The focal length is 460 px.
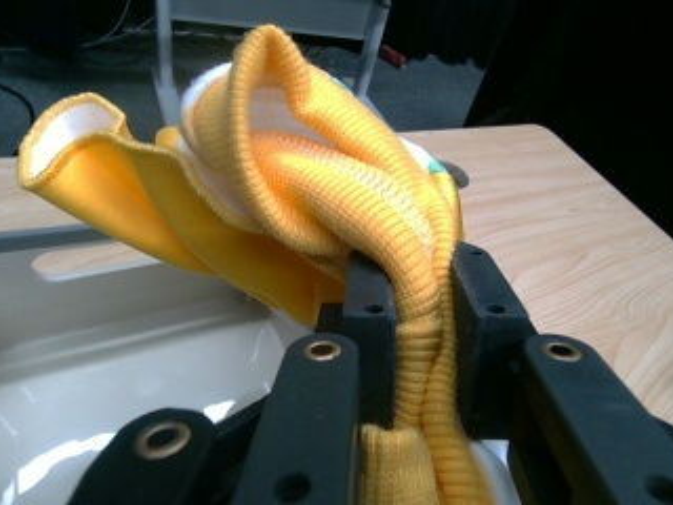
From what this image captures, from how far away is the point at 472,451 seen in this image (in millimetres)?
83

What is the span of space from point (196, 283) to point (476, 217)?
0.30m

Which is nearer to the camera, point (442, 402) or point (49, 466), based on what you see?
point (442, 402)

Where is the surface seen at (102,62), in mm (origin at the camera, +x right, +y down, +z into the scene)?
(-830, -678, 1681)

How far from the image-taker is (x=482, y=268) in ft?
0.30

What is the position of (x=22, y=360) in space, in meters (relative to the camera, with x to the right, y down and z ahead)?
(-0.184, 0.064, 0.281)

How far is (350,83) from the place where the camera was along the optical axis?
199.8 centimetres

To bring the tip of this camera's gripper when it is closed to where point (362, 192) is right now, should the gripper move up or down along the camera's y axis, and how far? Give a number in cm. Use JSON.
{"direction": "up", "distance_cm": 2.0}

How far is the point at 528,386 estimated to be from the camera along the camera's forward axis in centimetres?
6.7

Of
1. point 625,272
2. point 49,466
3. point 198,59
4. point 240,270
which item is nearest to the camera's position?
point 240,270

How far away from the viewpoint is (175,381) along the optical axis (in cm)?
29.3

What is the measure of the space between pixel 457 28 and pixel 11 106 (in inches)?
76.16

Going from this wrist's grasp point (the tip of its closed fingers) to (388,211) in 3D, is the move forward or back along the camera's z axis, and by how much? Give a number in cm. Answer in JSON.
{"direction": "back", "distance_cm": 2.1}

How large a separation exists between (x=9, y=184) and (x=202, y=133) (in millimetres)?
353

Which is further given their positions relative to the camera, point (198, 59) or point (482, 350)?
point (198, 59)

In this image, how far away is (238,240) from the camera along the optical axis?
0.13 meters

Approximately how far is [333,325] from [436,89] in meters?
2.31

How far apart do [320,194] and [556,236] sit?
467mm

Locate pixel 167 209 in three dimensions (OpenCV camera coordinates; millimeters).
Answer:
(-46, -12, 130)

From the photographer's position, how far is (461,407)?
0.09 m

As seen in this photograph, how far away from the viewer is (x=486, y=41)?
2.40 meters

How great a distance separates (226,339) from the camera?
319mm

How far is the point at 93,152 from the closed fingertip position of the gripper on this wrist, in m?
0.09

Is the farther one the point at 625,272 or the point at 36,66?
the point at 36,66

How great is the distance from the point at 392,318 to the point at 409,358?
0.054ft

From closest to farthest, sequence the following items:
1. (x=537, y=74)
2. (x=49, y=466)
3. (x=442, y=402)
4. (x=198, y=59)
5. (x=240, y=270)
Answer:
(x=442, y=402) → (x=240, y=270) → (x=49, y=466) → (x=537, y=74) → (x=198, y=59)

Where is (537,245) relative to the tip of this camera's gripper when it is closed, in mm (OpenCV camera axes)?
(196, -15, 358)
